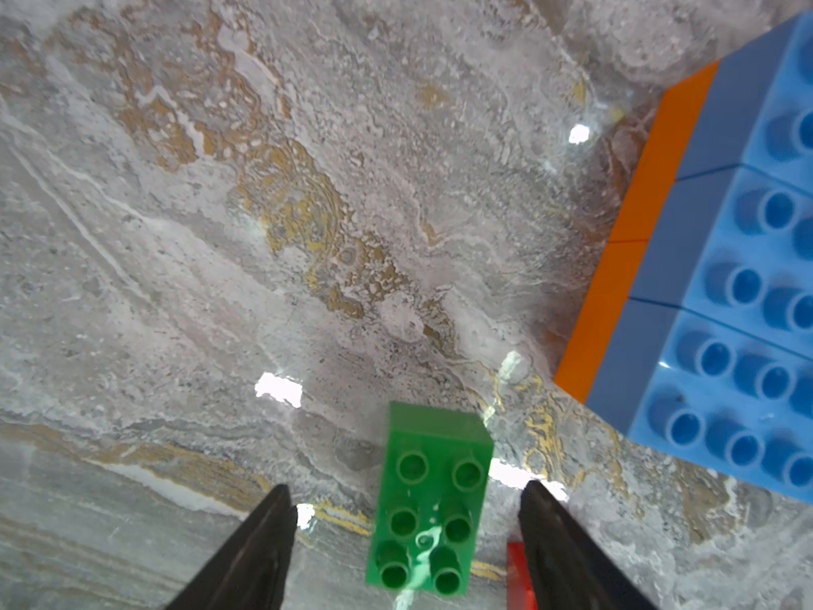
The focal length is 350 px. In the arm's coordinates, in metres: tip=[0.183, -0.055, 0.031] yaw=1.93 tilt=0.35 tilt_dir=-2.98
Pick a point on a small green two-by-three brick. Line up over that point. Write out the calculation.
Small green two-by-three brick: at (433, 453)
Where the gripper would land: (408, 484)
Error right in the picture ≈ 0.008 m
Error up in the picture ≈ 0.009 m
Picture right, in the arm's axes = (cos(yaw), sin(yaw)) = (cos(1.93), sin(1.93)) = (-0.352, 0.936)
Picture up, in the arm's axes = (-sin(yaw), cos(yaw)) = (-0.936, -0.352)
Move = error right × picture right + error up × picture up = 0.008 × (-0.352, 0.936) + 0.009 × (-0.936, -0.352) = (-0.011, 0.004) m
New position = tip + move = (0.183, -0.055) + (-0.011, 0.004) = (0.172, -0.051) m
Length of the move = √((-0.011)² + 0.004²) = 0.012 m
Lined up to begin with (within 0.02 m)? 0.012 < 0.02, so yes
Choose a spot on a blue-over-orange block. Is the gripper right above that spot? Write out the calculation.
Blue-over-orange block: at (773, 255)
Where the gripper would land: (408, 484)
Error right in the picture ≈ 0.083 m
Error up in the picture ≈ 0.061 m
Picture right, in the arm's axes = (cos(yaw), sin(yaw)) = (cos(1.93), sin(1.93)) = (-0.352, 0.936)
Picture up, in the arm's axes = (-sin(yaw), cos(yaw)) = (-0.936, -0.352)
Move = error right × picture right + error up × picture up = 0.083 × (-0.352, 0.936) + 0.061 × (-0.936, -0.352) = (-0.086, 0.056) m
New position = tip + move = (0.183, -0.055) + (-0.086, 0.056) = (0.097, 0.001) m
Length of the move = √((-0.086)² + 0.056²) = 0.103 m
Lined up (within 0.02 m)? 0.103 ≥ 0.02, so no
